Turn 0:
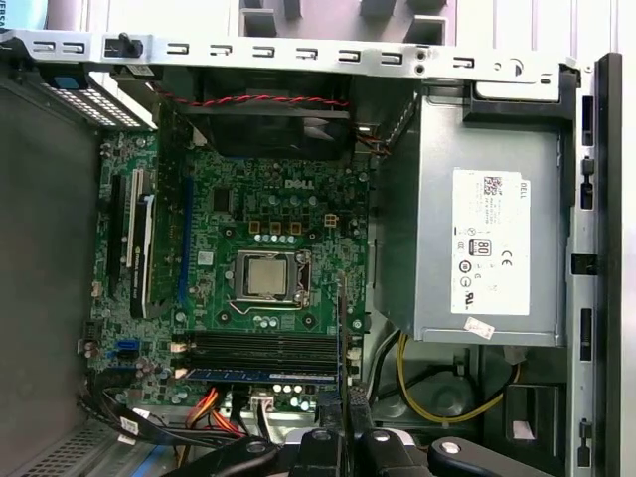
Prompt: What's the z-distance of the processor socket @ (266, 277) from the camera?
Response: about 34.5 cm

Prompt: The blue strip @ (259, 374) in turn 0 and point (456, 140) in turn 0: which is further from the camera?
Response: the blue strip @ (259, 374) in turn 0

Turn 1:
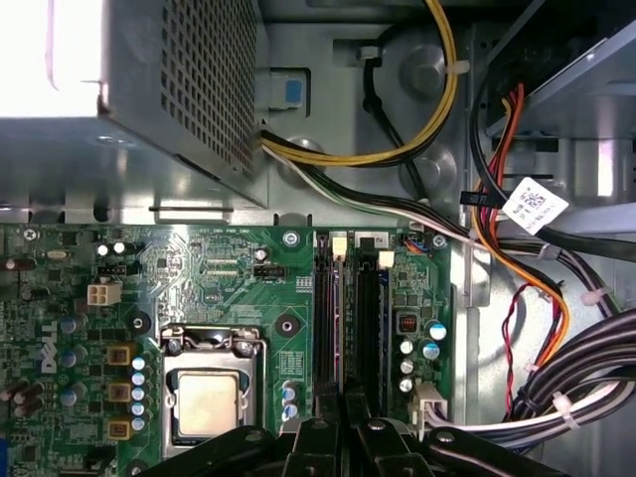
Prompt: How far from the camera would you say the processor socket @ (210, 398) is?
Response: about 18.9 cm

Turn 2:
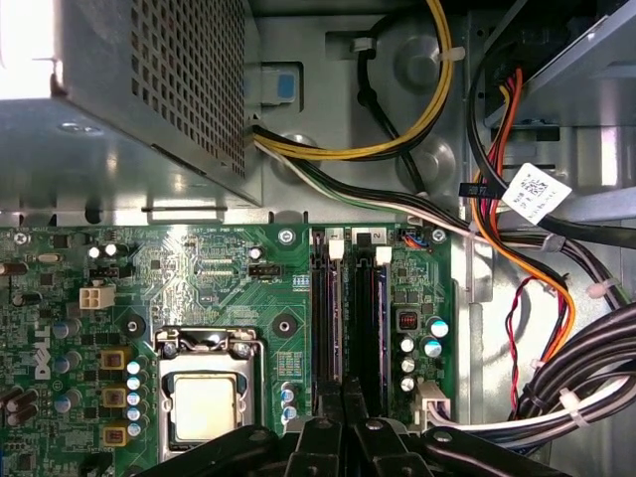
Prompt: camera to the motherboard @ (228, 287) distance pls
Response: about 19.1 cm

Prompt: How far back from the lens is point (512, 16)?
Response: about 16.5 cm

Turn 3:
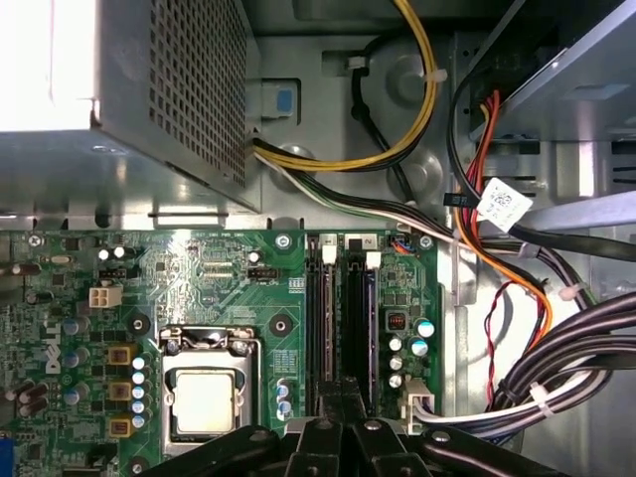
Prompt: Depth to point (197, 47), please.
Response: about 11.3 cm

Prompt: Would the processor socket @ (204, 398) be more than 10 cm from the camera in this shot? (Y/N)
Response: Y

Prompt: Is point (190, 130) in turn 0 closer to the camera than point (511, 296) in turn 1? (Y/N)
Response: N

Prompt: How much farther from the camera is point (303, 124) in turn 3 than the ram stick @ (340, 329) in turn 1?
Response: 3.0 cm

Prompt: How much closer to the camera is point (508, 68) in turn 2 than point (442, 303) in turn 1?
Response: 4.9 cm

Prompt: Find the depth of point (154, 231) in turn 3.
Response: about 20.6 cm

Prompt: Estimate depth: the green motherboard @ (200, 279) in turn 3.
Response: about 20.5 cm

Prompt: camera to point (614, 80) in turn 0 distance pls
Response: about 20.3 cm

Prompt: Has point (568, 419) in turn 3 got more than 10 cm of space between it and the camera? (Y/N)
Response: Y

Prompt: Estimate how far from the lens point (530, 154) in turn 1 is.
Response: about 19.7 cm

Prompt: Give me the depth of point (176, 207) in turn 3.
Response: about 18.2 cm

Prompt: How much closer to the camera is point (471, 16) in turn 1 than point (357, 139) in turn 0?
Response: 9.9 cm

